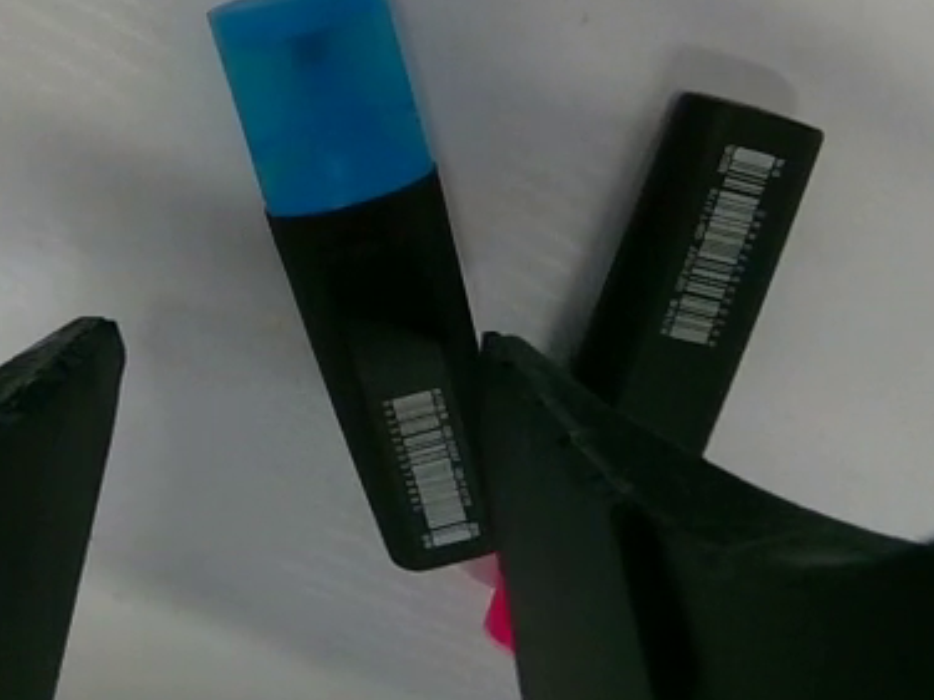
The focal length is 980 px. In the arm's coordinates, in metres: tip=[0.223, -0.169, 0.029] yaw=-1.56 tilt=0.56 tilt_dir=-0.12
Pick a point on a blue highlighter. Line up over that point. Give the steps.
Blue highlighter: at (357, 208)
Where the gripper would land: (288, 320)
Error right in the image ~ 0.010 m
Error up in the image ~ 0.021 m
Image right, in the arm's axes = (cos(yaw), sin(yaw)) = (cos(-1.56), sin(-1.56)) = (0.011, -1.000)
Image up, in the arm's axes = (-sin(yaw), cos(yaw)) = (1.000, 0.011)
Move = error right * image right + error up * image up = 0.010 * (0.011, -1.000) + 0.021 * (1.000, 0.011) = (0.021, -0.010) m
Target = tip + move = (0.223, -0.169) + (0.021, -0.010) = (0.244, -0.179) m
Distance to move = sqrt(0.021**2 + (-0.010)**2) = 0.023 m
Lined up before the move (within 0.02 m)? 0.023 >= 0.02, so no
